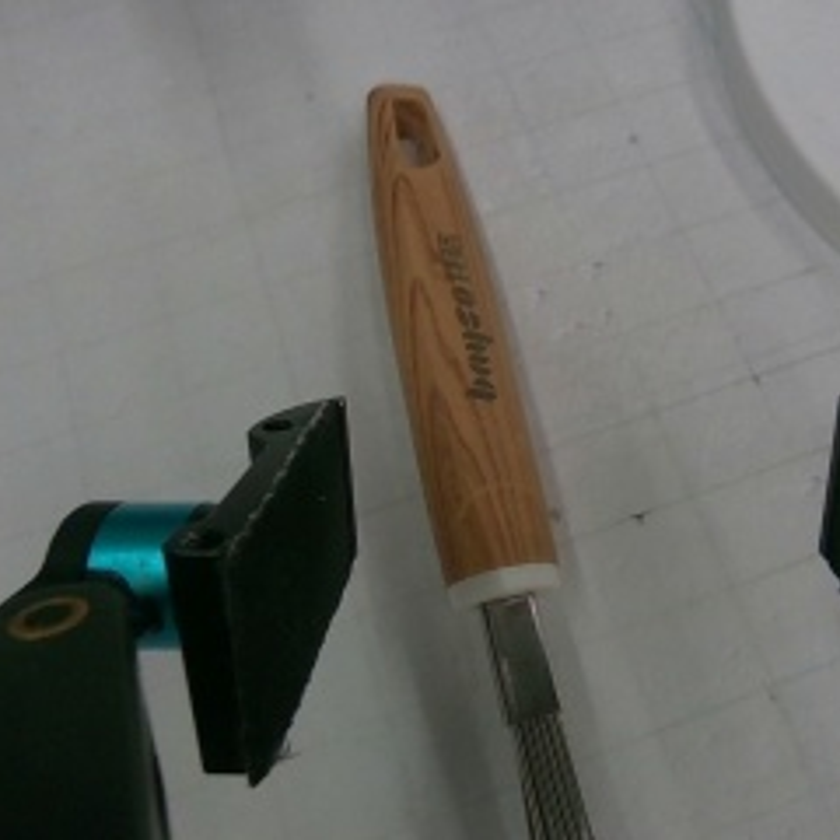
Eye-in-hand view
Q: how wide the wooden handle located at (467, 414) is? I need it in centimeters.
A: about 2.1 centimetres
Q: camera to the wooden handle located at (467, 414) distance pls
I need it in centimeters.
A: about 13.7 centimetres
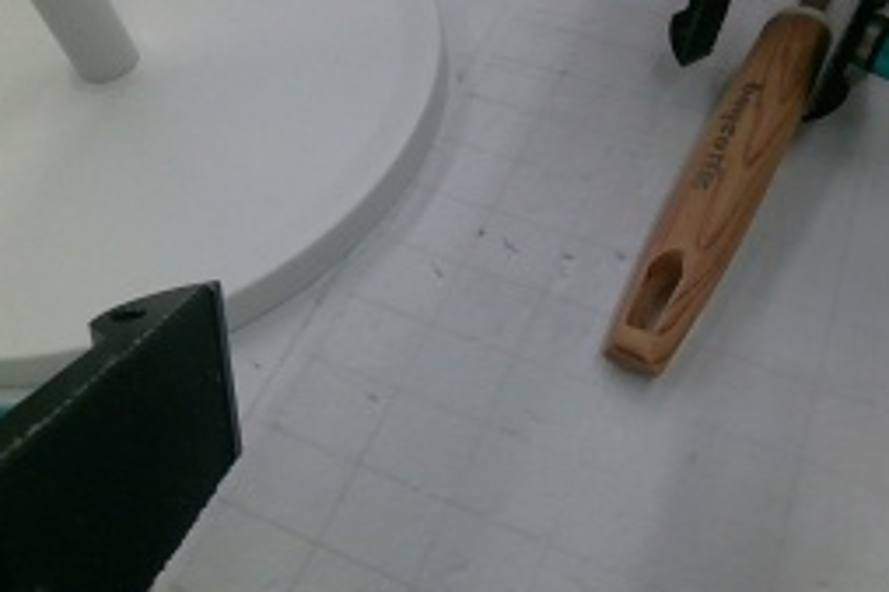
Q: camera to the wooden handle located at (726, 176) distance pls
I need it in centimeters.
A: about 19.7 centimetres
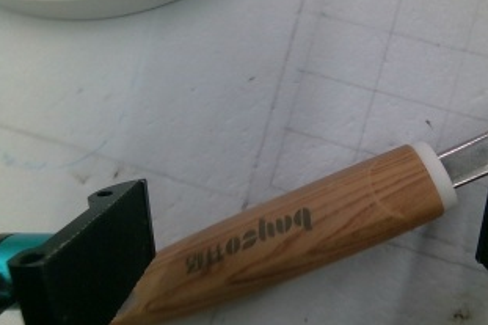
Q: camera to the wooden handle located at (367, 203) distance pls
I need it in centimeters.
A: about 8.9 centimetres
